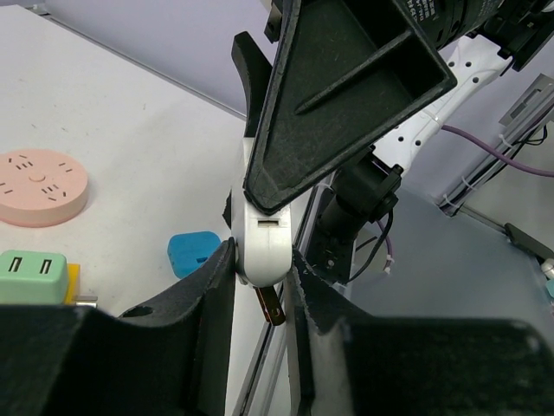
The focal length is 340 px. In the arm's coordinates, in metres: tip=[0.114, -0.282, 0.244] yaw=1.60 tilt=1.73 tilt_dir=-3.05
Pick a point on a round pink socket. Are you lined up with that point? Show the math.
Round pink socket: pixel (39, 185)
Where the gripper would land if lowered straight down: (262, 250)
Error right in the image ≈ -0.199 m
Error up in the image ≈ 0.194 m
Image right, in the arm's axes = (cos(yaw), sin(yaw)) = (cos(1.60), sin(1.60)) = (-0.029, 1.000)
Image up, in the arm's axes = (-sin(yaw), cos(yaw)) = (-1.000, -0.029)
Move = error right × image right + error up × image up = -0.199 × (-0.029, 1.000) + 0.194 × (-1.000, -0.029) = (-0.188, -0.205) m
Target = tip + move = (0.114, -0.282) + (-0.188, -0.205) = (-0.074, -0.487) m
Length of the move = √((-0.188)² + (-0.205)²) = 0.278 m
Lined up (within 0.02 m)? 0.278 ≥ 0.02, so no
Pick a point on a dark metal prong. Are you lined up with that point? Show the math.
Dark metal prong: pixel (269, 306)
Where the gripper would land if lowered straight down: (262, 250)
Error right in the image ≈ 0.005 m
Error up in the image ≈ -0.025 m
Image right, in the arm's axes = (cos(yaw), sin(yaw)) = (cos(1.60), sin(1.60)) = (-0.029, 1.000)
Image up, in the arm's axes = (-sin(yaw), cos(yaw)) = (-1.000, -0.029)
Move = error right × image right + error up × image up = 0.005 × (-0.029, 1.000) + (-0.025) × (-1.000, -0.029) = (0.025, 0.006) m
Target = tip + move = (0.114, -0.282) + (0.025, 0.006) = (0.139, -0.276) m
Length of the move = √(0.025² + 0.006²) = 0.026 m
Lined up (within 0.02 m)? 0.026 ≥ 0.02, so no
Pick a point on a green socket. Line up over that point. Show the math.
Green socket: pixel (30, 276)
Where the gripper would land if lowered straight down: (262, 250)
Error right in the image ≈ -0.125 m
Error up in the image ≈ 0.041 m (measured in the arm's xy plane; from this camera angle, the point appears below the landing spot)
Image right, in the arm's axes = (cos(yaw), sin(yaw)) = (cos(1.60), sin(1.60)) = (-0.029, 1.000)
Image up, in the arm's axes = (-sin(yaw), cos(yaw)) = (-1.000, -0.029)
Move = error right × image right + error up × image up = -0.125 × (-0.029, 1.000) + 0.041 × (-1.000, -0.029) = (-0.037, -0.126) m
Target = tip + move = (0.114, -0.282) + (-0.037, -0.126) = (0.077, -0.408) m
Length of the move = √((-0.037)² + (-0.126)²) = 0.131 m
Already lined up (within 0.02 m)? 0.131 ≥ 0.02, so no
